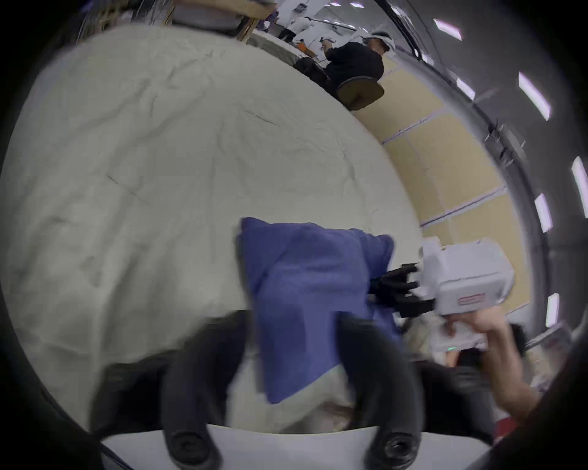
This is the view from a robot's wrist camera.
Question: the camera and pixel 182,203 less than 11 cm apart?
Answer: No

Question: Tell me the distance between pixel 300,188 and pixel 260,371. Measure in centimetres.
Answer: ~23.3 cm

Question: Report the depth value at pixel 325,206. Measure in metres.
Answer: ~0.275 m

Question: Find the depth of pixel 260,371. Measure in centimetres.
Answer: ~12.6 cm

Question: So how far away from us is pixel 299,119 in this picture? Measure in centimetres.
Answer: ~34.5 cm

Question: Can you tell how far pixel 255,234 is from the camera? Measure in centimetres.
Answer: ~16.1 cm

